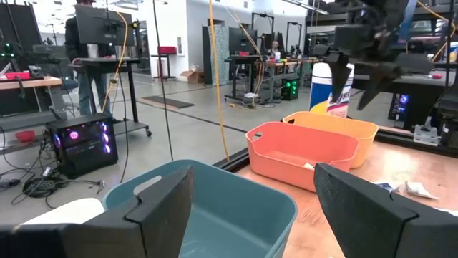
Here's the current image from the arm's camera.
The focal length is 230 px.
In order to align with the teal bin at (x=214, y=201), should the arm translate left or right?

left

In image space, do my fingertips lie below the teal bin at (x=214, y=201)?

no

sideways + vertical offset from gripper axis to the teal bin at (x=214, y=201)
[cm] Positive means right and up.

-3.6, -16.0

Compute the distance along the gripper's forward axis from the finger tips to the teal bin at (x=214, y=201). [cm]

19.3

